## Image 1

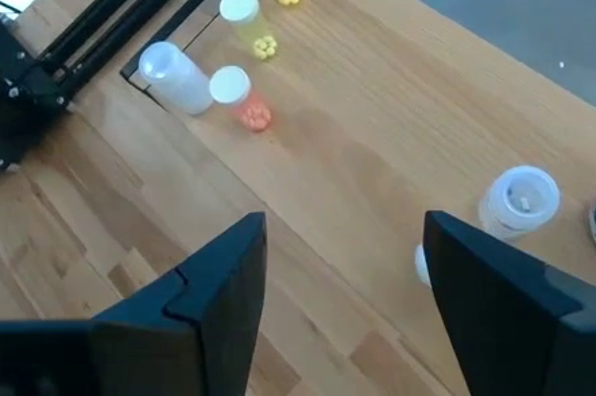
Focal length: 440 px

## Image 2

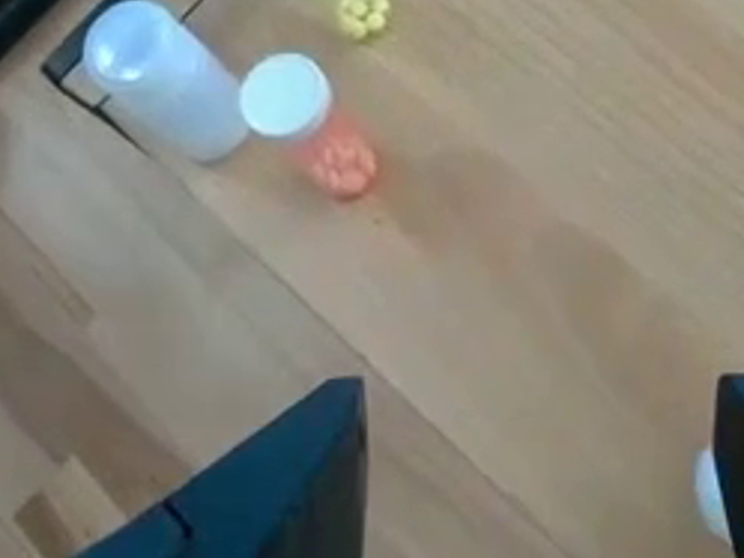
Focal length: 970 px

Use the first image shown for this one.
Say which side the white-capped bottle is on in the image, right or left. Left.
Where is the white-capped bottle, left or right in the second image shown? Left.
